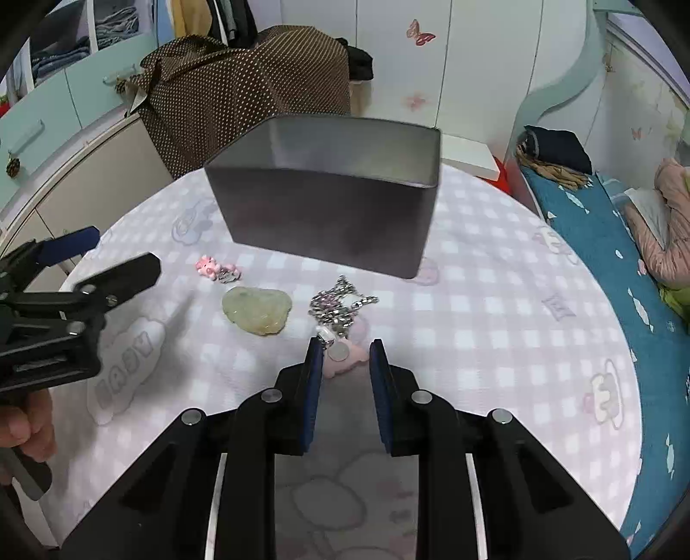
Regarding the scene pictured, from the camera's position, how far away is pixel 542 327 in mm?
137

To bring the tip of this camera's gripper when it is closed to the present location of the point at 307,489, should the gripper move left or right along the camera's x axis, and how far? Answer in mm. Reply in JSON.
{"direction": "left", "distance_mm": 18}

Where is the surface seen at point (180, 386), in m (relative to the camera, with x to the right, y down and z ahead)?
(-0.095, 0.061, 0.124)

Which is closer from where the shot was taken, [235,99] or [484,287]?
[484,287]

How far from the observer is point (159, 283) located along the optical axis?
171 millimetres

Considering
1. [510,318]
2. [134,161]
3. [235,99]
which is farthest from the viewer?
[134,161]

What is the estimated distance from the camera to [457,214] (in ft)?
0.67

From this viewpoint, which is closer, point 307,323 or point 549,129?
point 307,323

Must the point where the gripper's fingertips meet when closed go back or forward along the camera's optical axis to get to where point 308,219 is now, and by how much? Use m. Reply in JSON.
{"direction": "forward", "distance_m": 0.021}

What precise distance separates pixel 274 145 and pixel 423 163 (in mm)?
128

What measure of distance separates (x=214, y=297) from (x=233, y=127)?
0.57m

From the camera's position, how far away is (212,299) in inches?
6.34

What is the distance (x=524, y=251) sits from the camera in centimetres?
17.8

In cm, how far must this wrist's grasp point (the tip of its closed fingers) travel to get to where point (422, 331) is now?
4.5

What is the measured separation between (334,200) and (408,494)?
0.492ft

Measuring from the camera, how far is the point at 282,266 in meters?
0.18

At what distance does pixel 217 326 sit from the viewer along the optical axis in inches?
5.84

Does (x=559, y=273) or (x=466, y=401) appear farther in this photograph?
(x=559, y=273)

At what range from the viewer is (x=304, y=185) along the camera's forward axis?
0.432ft

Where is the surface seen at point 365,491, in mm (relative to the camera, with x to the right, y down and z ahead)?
(9, 96, 93)

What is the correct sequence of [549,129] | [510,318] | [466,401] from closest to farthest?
[466,401] < [510,318] < [549,129]

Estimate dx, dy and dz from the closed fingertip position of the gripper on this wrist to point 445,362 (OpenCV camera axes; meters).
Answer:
(0.053, 0.007, 0.002)

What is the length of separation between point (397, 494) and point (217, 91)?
0.73 m

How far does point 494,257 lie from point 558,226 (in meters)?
0.71

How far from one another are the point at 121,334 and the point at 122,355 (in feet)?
0.06

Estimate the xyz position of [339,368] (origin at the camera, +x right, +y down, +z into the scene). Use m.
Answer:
(-0.003, 0.045, 0.131)

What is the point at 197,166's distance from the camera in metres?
0.69
